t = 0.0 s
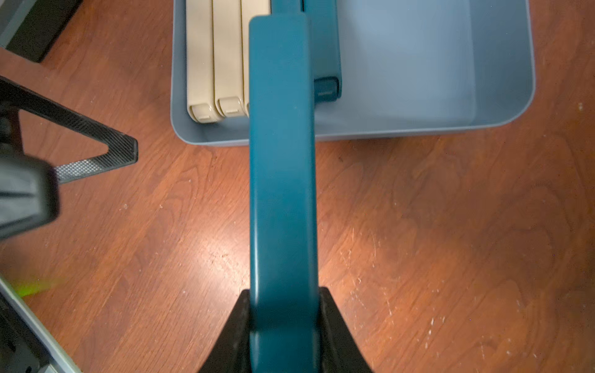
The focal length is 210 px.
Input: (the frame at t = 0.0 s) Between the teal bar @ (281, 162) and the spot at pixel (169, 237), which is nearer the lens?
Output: teal bar @ (281, 162)
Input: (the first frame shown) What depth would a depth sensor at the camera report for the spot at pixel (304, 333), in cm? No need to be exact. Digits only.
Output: 7
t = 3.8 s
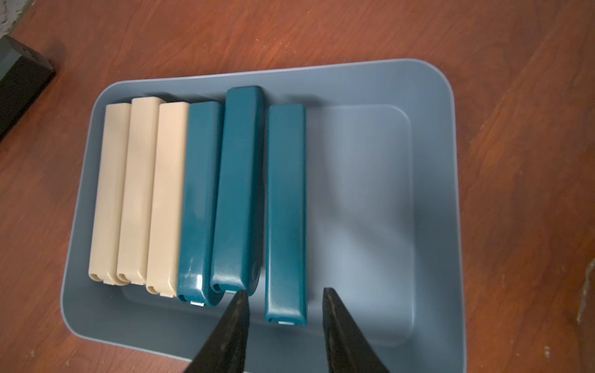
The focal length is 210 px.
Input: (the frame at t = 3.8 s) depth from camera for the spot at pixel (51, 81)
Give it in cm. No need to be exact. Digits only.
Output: 25
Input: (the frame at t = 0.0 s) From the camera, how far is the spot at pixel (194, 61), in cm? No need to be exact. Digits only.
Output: 19
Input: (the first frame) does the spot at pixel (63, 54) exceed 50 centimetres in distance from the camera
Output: no
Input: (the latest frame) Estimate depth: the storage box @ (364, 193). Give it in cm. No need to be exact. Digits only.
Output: 16
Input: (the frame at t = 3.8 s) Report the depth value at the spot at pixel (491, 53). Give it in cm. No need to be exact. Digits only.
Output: 17
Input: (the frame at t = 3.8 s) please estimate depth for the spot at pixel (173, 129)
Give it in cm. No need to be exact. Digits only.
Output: 16
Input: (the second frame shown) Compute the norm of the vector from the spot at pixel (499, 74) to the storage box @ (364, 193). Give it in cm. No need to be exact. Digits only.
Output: 14
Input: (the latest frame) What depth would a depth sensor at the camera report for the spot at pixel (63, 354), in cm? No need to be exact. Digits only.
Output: 20
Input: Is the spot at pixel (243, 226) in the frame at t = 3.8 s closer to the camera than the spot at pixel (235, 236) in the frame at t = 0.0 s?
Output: yes
